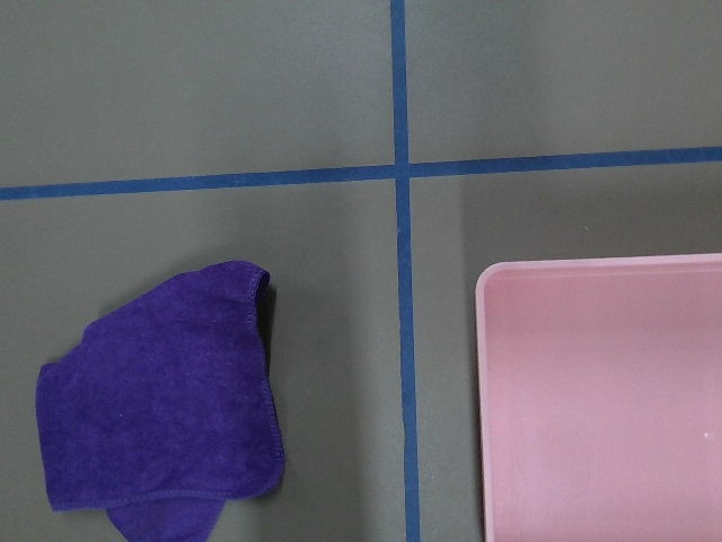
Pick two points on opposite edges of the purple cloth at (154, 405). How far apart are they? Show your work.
Real size ≈ 18.7 cm
Opposite edges: (36, 416), (272, 396)
Size in the image = sqrt((272 - 36)^2 + (416 - 396)^2) = 237 px
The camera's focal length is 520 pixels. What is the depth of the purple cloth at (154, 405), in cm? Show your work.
Depth = focal length * real size / size in the image = 520 * 18.7 / 237 = 41.0 cm
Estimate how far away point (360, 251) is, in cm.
38.3
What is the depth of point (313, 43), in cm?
38.5
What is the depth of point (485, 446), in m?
0.272
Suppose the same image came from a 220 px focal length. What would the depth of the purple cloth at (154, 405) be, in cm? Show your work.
Depth = focal length * real size / size in the image = 220 * 18.7 / 237 = 17.4 cm
